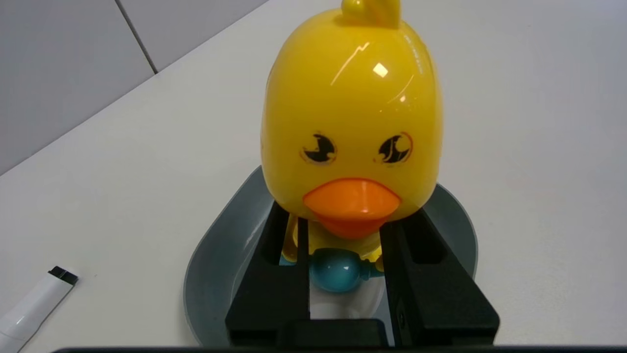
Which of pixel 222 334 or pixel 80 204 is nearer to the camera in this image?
pixel 222 334

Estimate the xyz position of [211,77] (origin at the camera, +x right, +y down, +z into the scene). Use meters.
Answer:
(-0.102, -0.101, 0.316)

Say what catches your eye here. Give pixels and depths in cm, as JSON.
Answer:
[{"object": "grey dish", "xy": [216, 274], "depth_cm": 17.5}, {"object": "duck toy", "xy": [349, 133], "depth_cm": 7.6}]

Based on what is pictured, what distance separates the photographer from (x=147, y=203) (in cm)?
22.6

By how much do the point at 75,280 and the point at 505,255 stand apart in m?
0.255

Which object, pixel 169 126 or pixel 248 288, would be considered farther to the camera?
pixel 169 126

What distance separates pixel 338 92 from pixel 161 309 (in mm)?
168

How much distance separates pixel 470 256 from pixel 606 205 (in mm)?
104

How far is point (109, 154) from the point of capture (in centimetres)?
26.1

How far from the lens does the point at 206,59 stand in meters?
0.340

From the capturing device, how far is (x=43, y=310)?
175mm

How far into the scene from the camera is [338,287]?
112 millimetres

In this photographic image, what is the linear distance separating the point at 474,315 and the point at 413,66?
0.059 metres

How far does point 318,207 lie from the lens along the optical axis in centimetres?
8.3

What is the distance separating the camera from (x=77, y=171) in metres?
0.253

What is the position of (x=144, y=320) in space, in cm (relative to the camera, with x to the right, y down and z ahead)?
(-9.4, 7.9, 17.5)

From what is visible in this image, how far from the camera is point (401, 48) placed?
75 mm

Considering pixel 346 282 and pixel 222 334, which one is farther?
pixel 222 334
